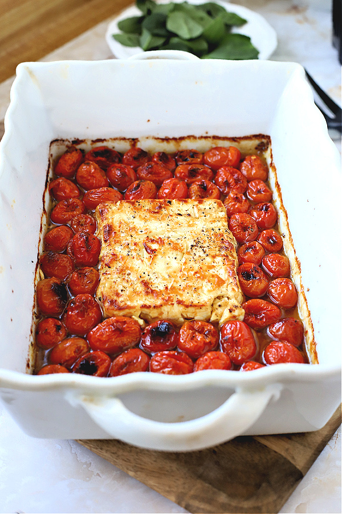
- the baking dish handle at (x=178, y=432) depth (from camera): 386mm
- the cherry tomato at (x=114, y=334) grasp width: 24mm
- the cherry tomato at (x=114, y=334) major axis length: 36mm
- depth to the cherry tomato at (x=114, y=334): 484mm
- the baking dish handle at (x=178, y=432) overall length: 111mm
